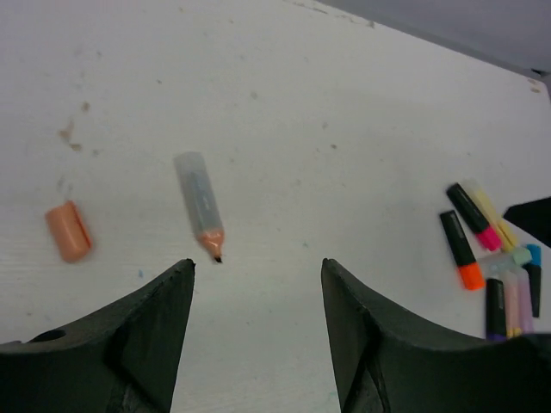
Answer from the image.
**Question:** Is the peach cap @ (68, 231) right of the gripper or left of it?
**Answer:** Left

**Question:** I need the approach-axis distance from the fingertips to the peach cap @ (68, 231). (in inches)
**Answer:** Approximately 2.7 in

